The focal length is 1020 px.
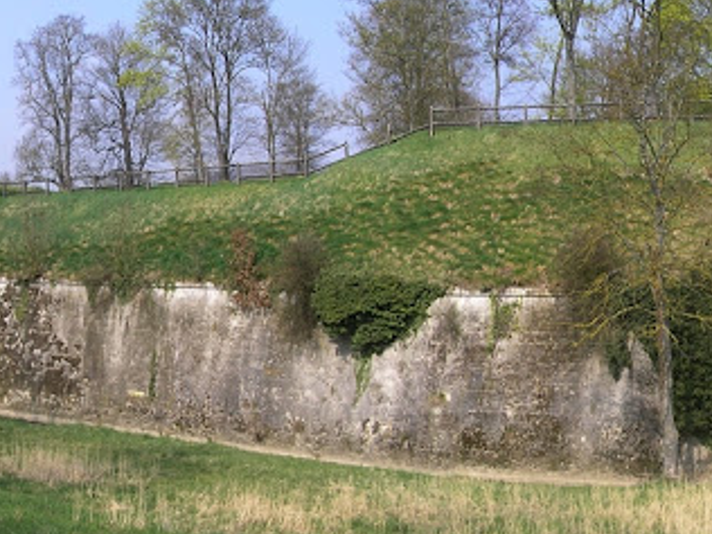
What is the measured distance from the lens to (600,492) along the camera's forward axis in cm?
1860

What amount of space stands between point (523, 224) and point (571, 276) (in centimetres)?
426

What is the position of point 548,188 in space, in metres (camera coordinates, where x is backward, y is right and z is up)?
(-27.95, 5.33, 2.18)

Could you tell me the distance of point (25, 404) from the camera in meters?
30.7

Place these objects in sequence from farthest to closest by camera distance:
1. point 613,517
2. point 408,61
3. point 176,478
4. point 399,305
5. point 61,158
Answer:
point 61,158 → point 408,61 → point 399,305 → point 176,478 → point 613,517

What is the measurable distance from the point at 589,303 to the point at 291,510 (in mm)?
9818

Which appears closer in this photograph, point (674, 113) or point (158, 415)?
point (674, 113)

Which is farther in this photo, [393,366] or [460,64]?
[460,64]

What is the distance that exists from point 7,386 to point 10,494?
661 inches

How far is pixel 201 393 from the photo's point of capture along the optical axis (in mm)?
26899

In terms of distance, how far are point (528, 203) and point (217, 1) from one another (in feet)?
85.9

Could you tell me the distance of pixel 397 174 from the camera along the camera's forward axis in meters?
30.7

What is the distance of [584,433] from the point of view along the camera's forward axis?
21.8 metres

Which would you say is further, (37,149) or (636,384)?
(37,149)

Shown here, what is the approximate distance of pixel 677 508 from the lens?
1464cm

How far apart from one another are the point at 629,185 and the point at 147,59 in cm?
3355

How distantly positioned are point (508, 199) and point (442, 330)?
5.86 m

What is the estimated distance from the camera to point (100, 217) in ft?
116

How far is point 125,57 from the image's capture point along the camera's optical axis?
57.0 metres

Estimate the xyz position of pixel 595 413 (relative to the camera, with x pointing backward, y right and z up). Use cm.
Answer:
(-2180, 517, -316)

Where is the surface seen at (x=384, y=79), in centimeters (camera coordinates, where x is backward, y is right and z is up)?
(-4322, 121, 796)

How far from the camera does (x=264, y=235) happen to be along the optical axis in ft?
94.7

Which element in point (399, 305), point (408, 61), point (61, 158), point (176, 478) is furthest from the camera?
point (61, 158)
